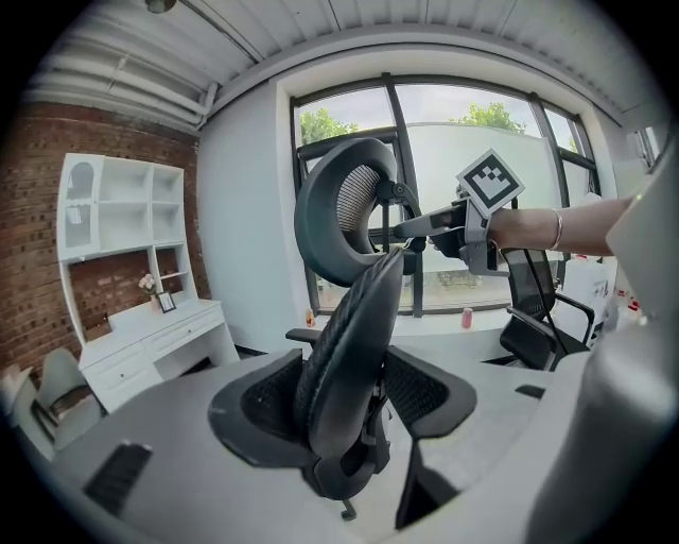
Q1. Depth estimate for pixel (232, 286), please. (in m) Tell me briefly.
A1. About 1.39 m from the camera.

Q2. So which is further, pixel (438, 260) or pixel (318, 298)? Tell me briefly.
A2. Pixel (318, 298) is deeper.

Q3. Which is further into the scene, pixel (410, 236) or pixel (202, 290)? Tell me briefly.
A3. Pixel (202, 290) is the farther one.

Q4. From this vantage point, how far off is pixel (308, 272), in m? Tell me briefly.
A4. 1.44 m or so.

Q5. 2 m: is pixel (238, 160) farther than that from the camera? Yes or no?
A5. no

